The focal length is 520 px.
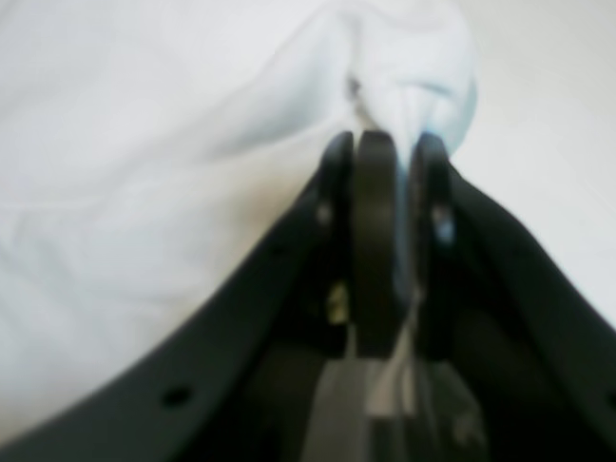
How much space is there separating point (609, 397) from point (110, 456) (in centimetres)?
5.1

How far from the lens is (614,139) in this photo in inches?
4.11

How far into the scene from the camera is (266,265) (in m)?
0.084

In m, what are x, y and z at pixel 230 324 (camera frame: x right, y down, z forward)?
(-0.010, 0.012, 0.073)

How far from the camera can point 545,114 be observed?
11.0cm

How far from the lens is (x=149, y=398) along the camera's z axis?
0.062 m

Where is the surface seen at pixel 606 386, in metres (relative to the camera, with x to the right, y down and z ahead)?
(0.033, 0.017, 0.054)

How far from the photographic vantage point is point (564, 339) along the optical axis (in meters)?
0.061

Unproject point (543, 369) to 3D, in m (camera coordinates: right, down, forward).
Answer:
(0.028, 0.017, 0.060)

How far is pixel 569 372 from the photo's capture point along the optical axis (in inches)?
2.22

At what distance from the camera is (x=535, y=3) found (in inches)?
4.45

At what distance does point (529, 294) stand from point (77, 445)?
56mm

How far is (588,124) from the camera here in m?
0.107

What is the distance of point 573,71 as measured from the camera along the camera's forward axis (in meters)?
0.109
